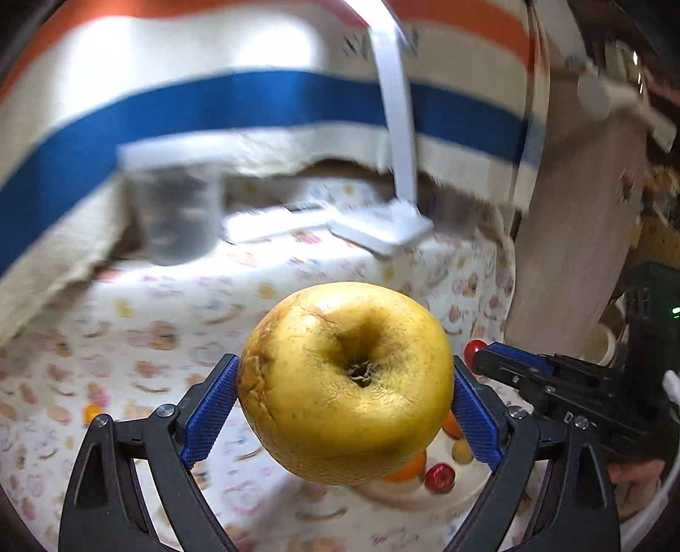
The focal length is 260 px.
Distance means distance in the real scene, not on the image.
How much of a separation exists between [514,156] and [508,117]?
1.92 inches

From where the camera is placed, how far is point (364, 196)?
0.353m

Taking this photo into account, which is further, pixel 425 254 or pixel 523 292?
pixel 523 292

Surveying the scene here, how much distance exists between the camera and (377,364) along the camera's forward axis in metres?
0.085

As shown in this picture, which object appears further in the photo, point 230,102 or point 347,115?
point 347,115

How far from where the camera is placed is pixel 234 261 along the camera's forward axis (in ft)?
0.690

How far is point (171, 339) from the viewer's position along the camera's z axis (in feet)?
0.666

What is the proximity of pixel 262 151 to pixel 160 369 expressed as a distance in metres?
0.239

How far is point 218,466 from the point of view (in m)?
0.174

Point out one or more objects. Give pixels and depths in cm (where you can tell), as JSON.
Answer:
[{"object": "small orange fruit", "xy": [92, 412]}, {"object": "plate", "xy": [408, 497], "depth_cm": 16.4}, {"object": "large yellow apple", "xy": [347, 382], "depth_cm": 7.9}]

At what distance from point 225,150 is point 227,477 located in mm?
279

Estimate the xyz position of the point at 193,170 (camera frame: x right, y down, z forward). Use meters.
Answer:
(-0.109, -0.085, 0.161)

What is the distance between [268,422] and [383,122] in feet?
1.002

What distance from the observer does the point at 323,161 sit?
0.321 metres

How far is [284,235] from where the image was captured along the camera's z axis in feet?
0.862

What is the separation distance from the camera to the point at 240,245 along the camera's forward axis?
23.7cm

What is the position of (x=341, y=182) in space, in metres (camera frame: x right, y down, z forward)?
(0.003, -0.135, 0.329)

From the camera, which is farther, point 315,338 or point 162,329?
point 162,329
